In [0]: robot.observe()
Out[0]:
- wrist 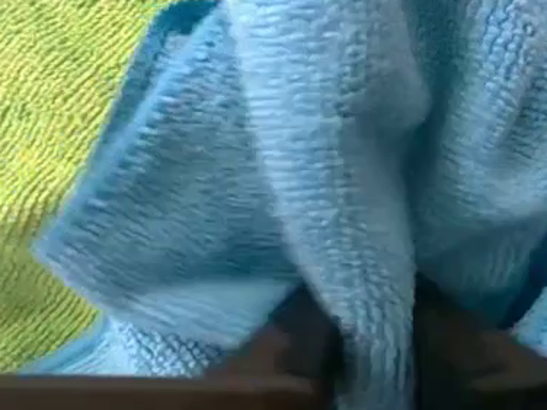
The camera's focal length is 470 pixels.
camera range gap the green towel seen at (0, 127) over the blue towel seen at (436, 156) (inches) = 1.0
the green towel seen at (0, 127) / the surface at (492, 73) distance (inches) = 4.1
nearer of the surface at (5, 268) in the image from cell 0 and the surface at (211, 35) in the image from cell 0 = surface at (211, 35) in the image from cell 0
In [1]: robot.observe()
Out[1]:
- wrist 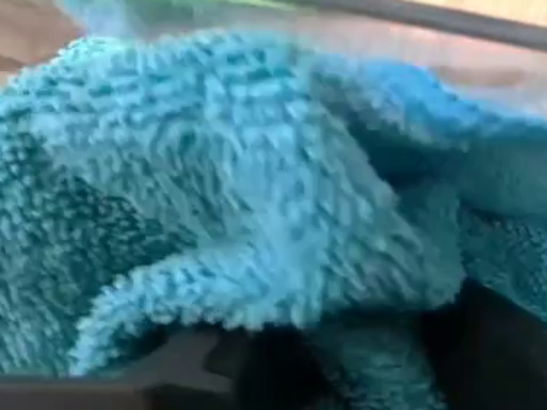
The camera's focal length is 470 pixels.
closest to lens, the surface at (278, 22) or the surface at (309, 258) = surface at (309, 258)
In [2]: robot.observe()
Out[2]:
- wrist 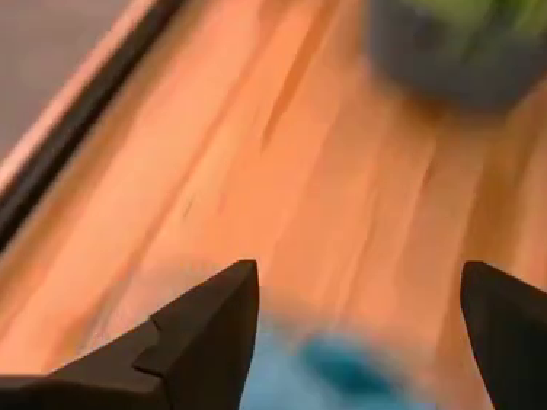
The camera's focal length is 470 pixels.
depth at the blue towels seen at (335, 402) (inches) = 9.1
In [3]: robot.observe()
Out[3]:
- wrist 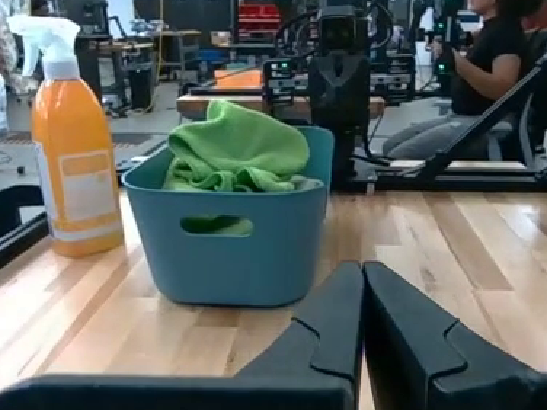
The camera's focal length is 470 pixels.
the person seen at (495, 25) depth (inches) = 79.6
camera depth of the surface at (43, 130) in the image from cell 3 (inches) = 20.4
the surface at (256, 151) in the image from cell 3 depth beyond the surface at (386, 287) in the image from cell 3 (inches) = 16.2
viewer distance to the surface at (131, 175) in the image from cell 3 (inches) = 17.8
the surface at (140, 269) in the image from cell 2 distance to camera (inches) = 14.1
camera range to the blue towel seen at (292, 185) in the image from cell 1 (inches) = 2.8
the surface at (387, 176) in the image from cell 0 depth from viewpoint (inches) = 3.2
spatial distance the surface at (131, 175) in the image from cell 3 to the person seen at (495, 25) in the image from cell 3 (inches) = 82.2
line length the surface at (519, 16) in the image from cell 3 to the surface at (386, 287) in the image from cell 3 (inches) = 93.6
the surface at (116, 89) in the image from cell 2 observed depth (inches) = 17.0
